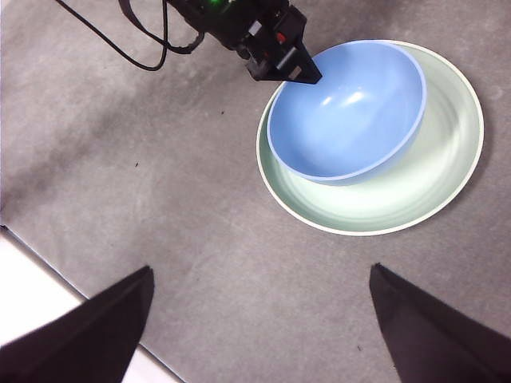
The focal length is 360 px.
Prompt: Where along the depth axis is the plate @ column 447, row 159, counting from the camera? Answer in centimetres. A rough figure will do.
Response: 32

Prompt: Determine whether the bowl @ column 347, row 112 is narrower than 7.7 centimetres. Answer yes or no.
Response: No.

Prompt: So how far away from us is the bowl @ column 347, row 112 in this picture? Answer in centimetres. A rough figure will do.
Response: 36

